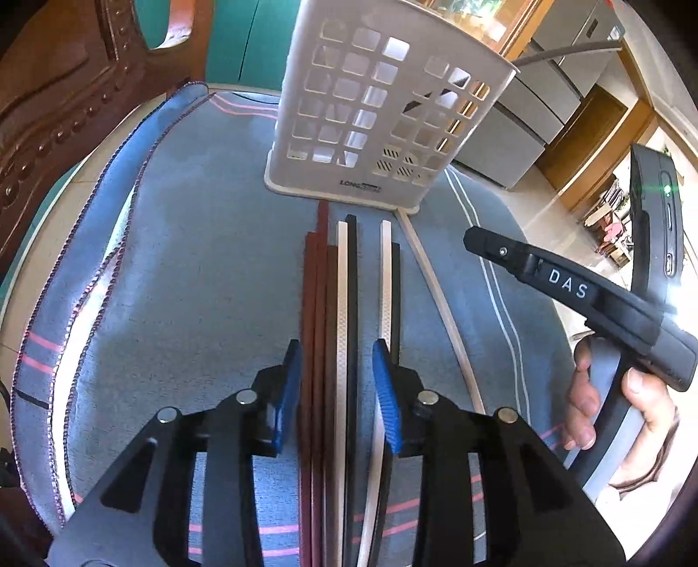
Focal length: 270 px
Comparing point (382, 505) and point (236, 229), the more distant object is point (236, 229).
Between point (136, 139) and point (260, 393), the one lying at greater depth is point (136, 139).
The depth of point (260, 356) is 5 inches.
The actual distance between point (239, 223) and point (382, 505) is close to 7 inches.
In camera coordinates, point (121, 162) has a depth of 5 inches.
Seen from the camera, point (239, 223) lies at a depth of 6 inches.
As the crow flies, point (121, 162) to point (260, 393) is 7 inches.
